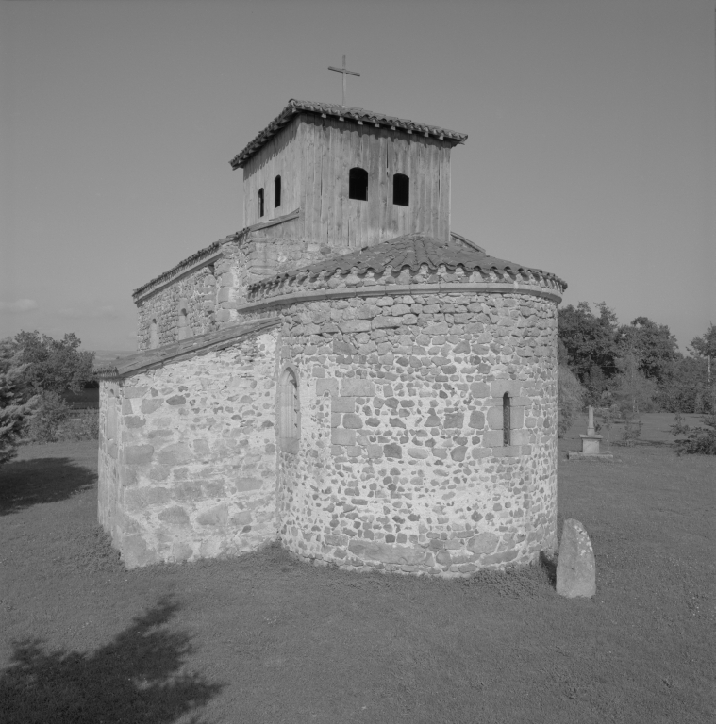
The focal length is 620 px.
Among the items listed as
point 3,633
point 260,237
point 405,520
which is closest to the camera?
point 3,633

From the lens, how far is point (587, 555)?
30.6 ft

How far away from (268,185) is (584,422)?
32.0 meters

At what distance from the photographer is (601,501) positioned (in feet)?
54.8

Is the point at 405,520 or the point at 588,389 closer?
the point at 405,520

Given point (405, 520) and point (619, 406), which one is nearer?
point (405, 520)

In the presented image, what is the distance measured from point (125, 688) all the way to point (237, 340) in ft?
19.6

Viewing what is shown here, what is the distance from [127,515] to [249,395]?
2872 millimetres

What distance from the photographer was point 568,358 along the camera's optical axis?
5700 cm

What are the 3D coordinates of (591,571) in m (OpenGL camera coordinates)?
(3.51, -3.15, -9.30)

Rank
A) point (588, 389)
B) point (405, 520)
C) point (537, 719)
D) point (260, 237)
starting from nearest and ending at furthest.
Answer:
point (537, 719) → point (405, 520) → point (260, 237) → point (588, 389)

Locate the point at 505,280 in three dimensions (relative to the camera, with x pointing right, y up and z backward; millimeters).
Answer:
(2388, 1324, -10055)

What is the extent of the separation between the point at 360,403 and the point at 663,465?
18226mm

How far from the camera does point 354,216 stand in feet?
45.9

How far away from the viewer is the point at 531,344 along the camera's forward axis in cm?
1050

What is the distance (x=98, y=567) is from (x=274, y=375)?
444 centimetres

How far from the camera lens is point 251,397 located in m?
11.4

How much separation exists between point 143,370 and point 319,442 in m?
3.19

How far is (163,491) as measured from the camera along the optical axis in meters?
10.6

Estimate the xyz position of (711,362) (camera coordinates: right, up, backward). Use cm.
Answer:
(2540, -3, -4450)

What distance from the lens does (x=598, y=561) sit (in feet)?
36.2

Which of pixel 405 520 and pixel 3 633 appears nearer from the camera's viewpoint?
pixel 3 633

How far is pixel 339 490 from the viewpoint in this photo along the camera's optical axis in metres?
10.3
